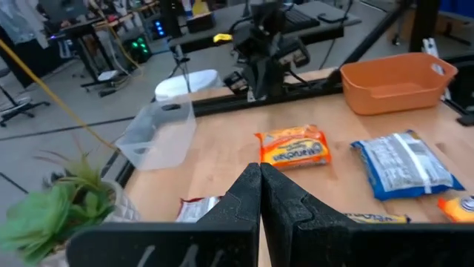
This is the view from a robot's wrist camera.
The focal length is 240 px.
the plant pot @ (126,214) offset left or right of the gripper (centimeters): 16 to the left
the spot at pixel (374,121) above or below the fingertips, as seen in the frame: above
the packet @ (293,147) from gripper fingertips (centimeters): 37
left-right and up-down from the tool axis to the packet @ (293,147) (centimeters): 9 to the right, then 12 down
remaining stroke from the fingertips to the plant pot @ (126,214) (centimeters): 17
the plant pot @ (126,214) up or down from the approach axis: down
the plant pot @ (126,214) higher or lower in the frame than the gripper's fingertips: lower
